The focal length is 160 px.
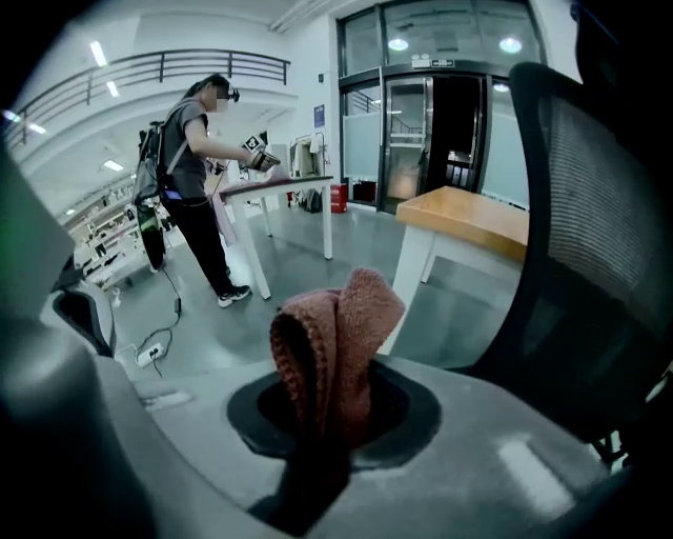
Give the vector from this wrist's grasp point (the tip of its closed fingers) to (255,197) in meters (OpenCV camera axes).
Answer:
(-0.434, -0.457, 0.643)

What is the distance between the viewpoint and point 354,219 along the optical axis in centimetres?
254.1

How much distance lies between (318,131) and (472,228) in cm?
350.6

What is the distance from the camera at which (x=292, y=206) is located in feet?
11.306

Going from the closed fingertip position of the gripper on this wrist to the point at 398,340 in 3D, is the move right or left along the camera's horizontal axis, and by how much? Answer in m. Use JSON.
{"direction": "right", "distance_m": 0.342}

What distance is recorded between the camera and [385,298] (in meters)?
0.088

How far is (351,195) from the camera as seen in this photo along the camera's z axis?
128.52 inches

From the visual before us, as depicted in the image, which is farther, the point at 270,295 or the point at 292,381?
the point at 270,295

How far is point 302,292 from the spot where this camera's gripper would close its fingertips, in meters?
1.099

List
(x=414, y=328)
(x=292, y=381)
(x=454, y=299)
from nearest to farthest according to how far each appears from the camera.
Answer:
(x=292, y=381), (x=414, y=328), (x=454, y=299)

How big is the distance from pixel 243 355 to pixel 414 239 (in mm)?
974

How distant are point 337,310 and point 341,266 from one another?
1.346m

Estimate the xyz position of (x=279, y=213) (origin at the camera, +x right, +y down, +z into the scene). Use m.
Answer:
(-1.217, -1.245, 3.094)

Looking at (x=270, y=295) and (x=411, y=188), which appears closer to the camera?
(x=270, y=295)

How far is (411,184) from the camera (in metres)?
2.311

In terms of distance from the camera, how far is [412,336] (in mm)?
832

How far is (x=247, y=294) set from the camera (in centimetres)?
113.7

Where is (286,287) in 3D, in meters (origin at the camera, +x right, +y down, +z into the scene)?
(-0.401, 0.116, 1.214)

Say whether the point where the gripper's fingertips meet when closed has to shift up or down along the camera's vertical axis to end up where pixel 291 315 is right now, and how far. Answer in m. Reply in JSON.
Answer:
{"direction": "up", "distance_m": 0.034}

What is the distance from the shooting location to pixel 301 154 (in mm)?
2500

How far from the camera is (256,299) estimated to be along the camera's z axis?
1116 millimetres

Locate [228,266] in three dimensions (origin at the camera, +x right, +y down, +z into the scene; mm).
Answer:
(-1153, -66, 1498)

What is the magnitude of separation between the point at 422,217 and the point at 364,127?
3.222 metres

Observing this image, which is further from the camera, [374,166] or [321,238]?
[374,166]

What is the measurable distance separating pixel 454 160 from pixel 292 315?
10.208 feet

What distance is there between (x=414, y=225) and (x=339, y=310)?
0.228 metres

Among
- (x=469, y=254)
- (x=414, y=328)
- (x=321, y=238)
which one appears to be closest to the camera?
(x=469, y=254)
